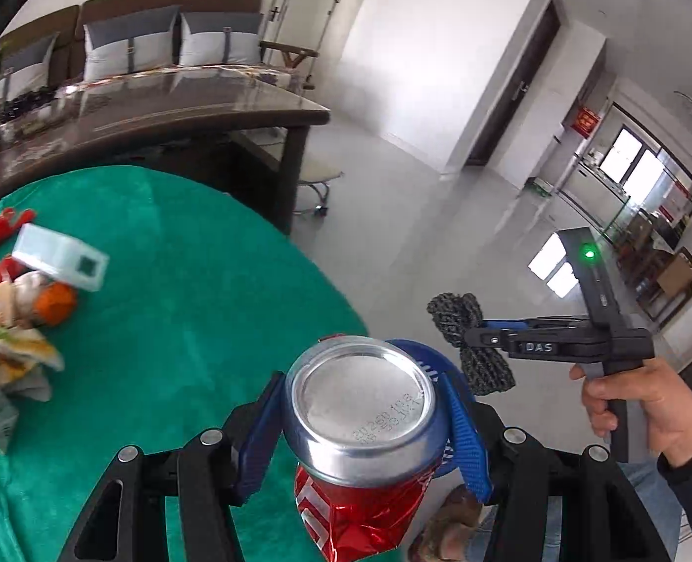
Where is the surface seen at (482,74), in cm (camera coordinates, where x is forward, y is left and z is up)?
(163.1, -92.2, 149.4)

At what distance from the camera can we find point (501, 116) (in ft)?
8.282

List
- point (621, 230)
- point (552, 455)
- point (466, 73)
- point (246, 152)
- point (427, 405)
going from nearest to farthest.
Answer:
point (552, 455) → point (427, 405) → point (246, 152) → point (466, 73) → point (621, 230)

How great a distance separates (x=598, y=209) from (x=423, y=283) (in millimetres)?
4929

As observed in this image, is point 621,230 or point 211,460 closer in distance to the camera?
point 211,460

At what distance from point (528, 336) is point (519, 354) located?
0.015 m

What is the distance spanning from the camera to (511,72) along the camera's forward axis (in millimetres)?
1709

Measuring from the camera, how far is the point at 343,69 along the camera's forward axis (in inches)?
92.73

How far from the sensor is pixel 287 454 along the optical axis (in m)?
0.161

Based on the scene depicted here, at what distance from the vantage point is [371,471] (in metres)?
0.076

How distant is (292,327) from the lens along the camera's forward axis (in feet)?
0.764

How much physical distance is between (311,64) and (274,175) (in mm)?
2505

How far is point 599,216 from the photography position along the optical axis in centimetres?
376.8

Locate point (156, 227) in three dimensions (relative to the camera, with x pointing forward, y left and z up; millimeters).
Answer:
(268, 197, 59)

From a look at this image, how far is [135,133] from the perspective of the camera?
1.218 ft

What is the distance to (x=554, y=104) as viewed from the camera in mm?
2259

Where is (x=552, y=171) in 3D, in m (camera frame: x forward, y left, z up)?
(3.313, -2.812, 1.595)

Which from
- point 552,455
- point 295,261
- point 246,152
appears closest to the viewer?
point 552,455

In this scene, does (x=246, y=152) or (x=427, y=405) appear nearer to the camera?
(x=427, y=405)

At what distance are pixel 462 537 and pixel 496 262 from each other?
4.459ft

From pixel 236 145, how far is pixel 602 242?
4.758 metres

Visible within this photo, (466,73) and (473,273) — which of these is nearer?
(473,273)

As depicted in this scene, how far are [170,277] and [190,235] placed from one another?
59mm
